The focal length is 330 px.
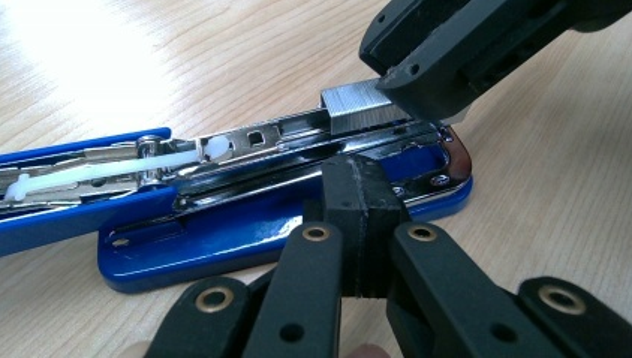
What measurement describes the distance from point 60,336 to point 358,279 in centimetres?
9.2

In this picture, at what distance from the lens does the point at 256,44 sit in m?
0.180

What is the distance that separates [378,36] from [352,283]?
7.0cm

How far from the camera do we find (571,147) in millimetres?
146

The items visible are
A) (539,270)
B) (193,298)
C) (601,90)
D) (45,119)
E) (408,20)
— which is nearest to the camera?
(193,298)

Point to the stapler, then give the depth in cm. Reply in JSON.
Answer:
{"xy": [223, 229], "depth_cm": 10.4}

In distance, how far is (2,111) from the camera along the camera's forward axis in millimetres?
144

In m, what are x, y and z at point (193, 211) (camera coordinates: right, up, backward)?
(-0.037, -0.010, -0.099)

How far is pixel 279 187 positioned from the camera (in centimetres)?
10.2

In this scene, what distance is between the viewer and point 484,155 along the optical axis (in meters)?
0.141

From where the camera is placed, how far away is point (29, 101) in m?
0.149

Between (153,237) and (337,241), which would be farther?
(153,237)

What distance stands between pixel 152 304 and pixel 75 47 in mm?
152

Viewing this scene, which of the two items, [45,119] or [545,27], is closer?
[545,27]

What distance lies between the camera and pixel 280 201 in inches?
4.34

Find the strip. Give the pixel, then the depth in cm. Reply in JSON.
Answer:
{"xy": [358, 105], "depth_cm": 9.8}

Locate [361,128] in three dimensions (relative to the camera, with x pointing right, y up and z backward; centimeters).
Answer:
(1.4, 1.6, -10.3)

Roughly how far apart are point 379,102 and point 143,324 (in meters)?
0.098

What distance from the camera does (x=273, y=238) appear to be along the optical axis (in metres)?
0.104
